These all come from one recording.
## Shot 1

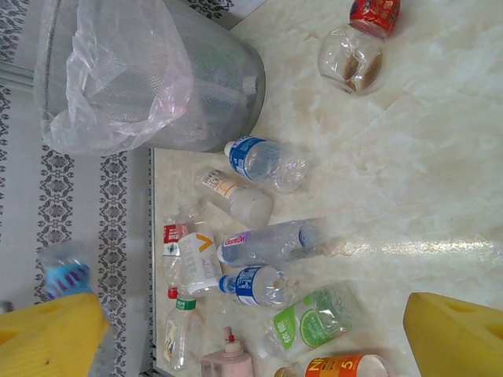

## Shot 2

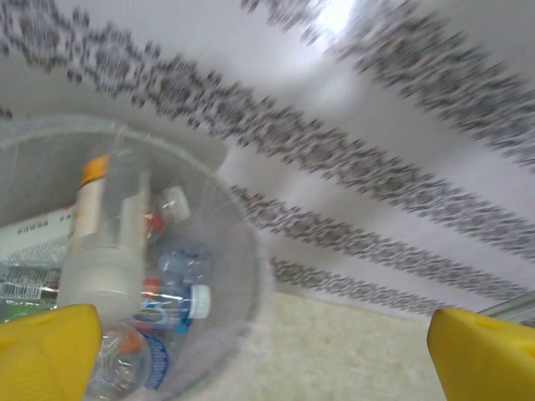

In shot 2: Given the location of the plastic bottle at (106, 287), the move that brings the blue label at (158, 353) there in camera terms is 0.9 in left, 2.7 in up and 1.8 in back.
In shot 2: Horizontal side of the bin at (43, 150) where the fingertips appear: right
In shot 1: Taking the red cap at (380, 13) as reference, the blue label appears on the left side in the photo.
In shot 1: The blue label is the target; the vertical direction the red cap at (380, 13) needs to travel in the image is down.
